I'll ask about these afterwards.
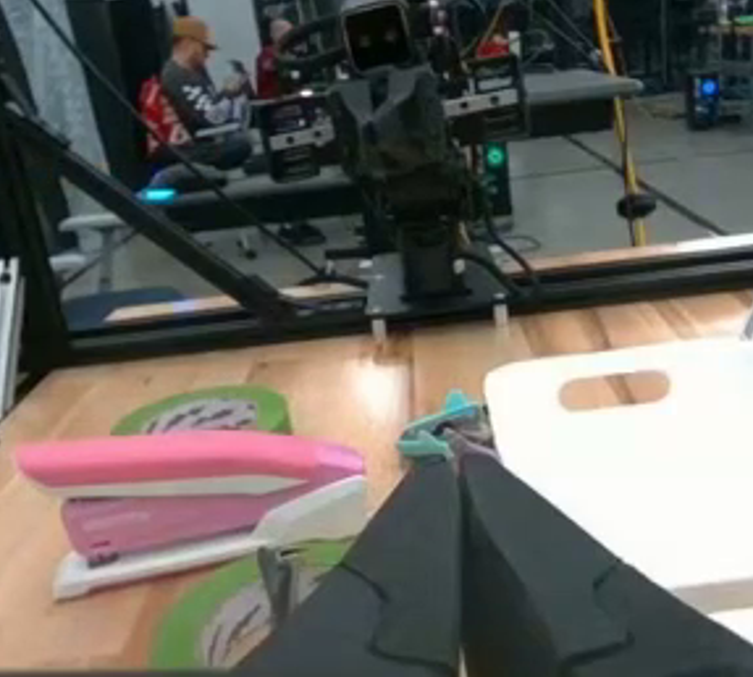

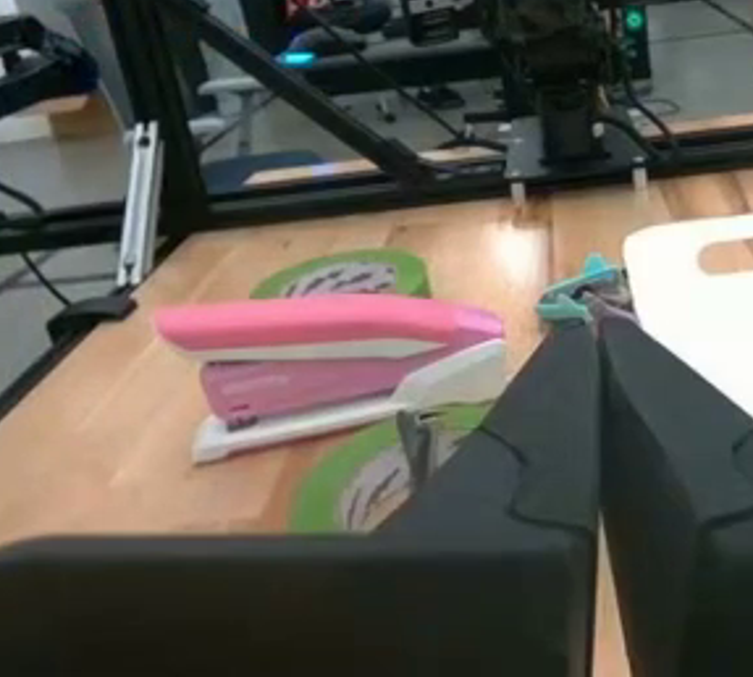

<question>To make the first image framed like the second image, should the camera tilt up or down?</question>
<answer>down</answer>
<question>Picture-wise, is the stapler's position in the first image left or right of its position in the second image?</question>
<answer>left</answer>
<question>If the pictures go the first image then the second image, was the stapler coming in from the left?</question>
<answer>yes</answer>
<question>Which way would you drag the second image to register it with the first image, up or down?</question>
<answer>down</answer>
